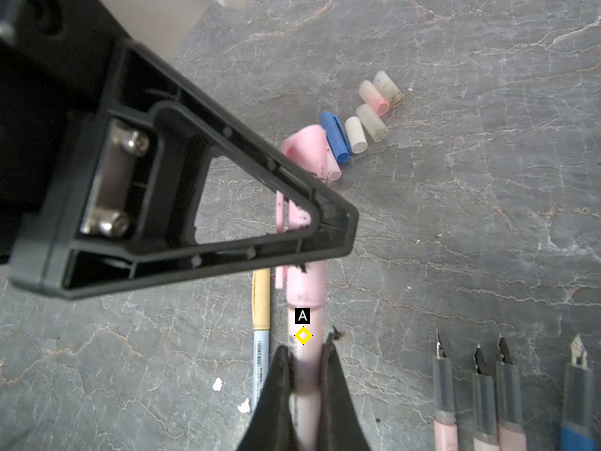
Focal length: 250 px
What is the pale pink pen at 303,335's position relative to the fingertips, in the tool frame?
0.000 m to the right / 0.016 m up / 0.001 m back
